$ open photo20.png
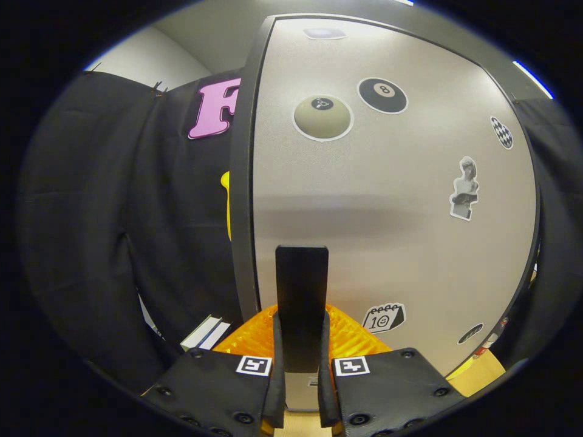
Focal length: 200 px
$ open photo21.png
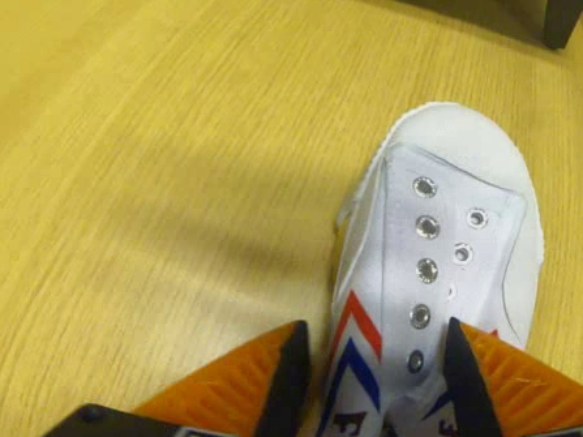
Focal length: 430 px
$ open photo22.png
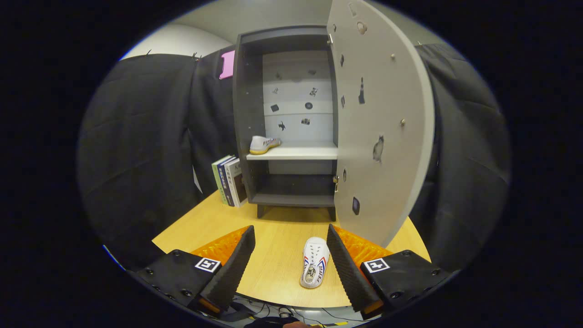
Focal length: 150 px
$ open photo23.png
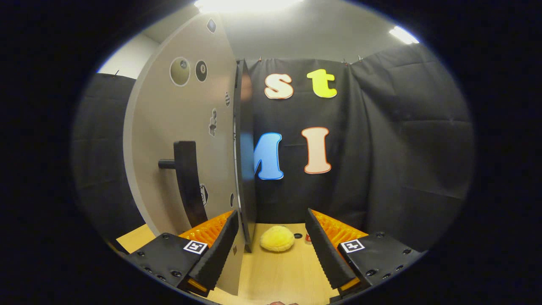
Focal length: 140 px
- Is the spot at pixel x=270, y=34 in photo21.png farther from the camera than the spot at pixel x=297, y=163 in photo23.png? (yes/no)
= no
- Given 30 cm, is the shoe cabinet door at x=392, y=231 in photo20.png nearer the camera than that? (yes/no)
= yes
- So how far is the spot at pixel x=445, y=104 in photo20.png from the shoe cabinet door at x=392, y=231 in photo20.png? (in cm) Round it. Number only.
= 16
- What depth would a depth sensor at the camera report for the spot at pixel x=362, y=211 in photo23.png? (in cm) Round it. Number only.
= 78
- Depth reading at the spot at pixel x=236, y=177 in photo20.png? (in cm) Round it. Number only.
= 14
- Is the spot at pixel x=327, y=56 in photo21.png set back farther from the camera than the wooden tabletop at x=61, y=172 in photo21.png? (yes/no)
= yes
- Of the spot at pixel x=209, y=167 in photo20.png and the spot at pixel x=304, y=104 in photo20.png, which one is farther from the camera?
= spot at pixel x=209, y=167 in photo20.png
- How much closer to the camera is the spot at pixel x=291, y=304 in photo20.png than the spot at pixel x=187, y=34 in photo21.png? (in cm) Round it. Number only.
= 9
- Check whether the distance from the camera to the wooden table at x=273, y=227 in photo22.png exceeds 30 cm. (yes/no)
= yes
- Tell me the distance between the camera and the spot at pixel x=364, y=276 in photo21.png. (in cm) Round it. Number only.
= 13
